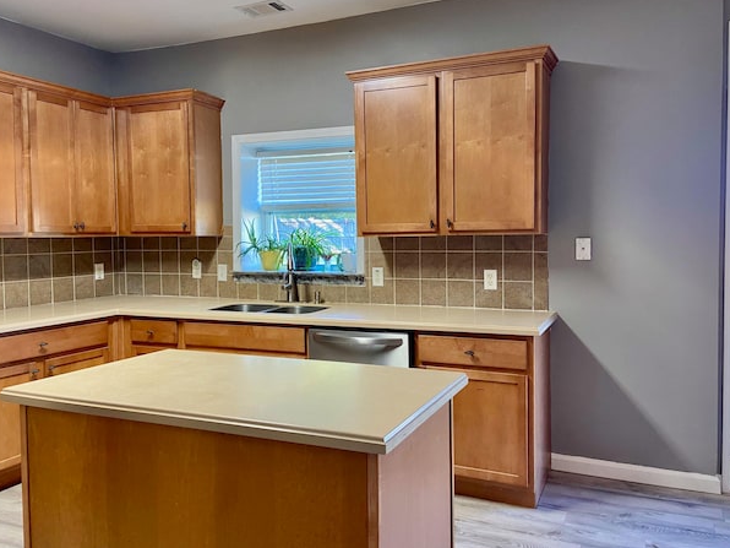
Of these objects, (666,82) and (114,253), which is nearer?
(666,82)

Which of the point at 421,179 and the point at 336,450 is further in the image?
the point at 421,179

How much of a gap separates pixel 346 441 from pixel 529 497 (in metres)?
1.90

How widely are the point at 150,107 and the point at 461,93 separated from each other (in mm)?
2094

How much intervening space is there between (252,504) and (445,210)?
205 cm

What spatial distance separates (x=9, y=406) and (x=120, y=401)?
1.96 meters

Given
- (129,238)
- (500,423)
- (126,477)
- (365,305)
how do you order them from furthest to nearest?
(129,238), (365,305), (500,423), (126,477)

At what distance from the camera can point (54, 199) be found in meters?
3.69

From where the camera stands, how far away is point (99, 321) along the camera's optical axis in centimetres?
365

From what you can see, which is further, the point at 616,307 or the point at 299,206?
the point at 299,206

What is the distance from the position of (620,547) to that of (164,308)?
9.05 feet

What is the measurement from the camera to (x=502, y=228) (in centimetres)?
309

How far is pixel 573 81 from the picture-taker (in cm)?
322

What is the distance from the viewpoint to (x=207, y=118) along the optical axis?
4045 mm

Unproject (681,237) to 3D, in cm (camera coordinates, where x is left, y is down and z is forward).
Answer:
(-160, -19, 304)

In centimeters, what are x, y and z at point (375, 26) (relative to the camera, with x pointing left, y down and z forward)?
(-6, -152, 370)

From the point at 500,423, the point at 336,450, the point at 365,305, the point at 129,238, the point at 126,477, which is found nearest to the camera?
the point at 336,450

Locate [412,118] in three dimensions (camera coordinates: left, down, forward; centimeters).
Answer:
(-25, -83, 324)

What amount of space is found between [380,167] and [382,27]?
38.6 inches

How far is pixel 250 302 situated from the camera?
13.5 ft

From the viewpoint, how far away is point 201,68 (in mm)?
4226

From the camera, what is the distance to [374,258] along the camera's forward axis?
3.78 meters

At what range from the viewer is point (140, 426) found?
1.64 m
